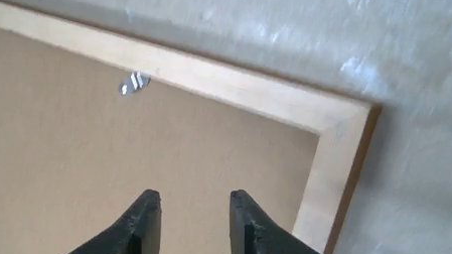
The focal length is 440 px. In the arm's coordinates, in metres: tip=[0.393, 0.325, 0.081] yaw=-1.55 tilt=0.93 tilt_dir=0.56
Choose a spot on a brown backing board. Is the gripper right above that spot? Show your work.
Brown backing board: at (23, 152)
Spot straight below the gripper: (272, 173)
Error right in the image: about -0.182 m
Error up in the image: about -0.003 m
Image right, in the arm's axes = (cos(yaw), sin(yaw)) = (cos(-1.55), sin(-1.55)) = (0.021, -1.000)
Image up, in the arm's axes = (-sin(yaw), cos(yaw)) = (1.000, 0.021)
Move = error right * image right + error up * image up = -0.182 * (0.021, -1.000) + (-0.003) * (1.000, 0.021) = (-0.007, 0.182) m
Target = tip + move = (0.393, 0.325) + (-0.007, 0.182) = (0.386, 0.507) m
Distance to move = sqrt((-0.007)^2 + 0.182^2) = 0.182 m
Lined up (within 0.02 m)? 0.182 >= 0.02, so no
